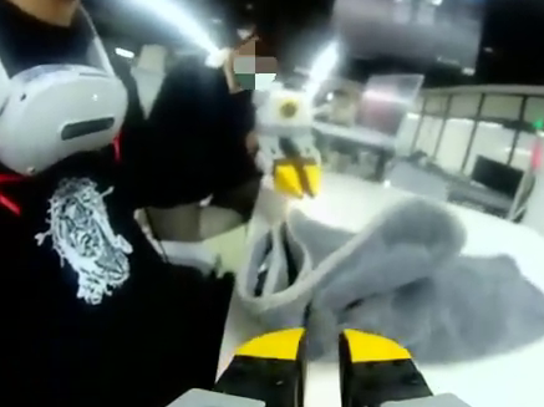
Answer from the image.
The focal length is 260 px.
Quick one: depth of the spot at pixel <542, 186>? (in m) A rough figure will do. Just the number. 1.60
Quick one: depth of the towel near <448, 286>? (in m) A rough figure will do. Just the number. 0.20
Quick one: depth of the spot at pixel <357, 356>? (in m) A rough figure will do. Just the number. 0.08
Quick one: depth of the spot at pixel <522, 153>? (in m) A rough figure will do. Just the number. 2.45
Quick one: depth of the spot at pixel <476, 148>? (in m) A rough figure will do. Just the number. 3.40
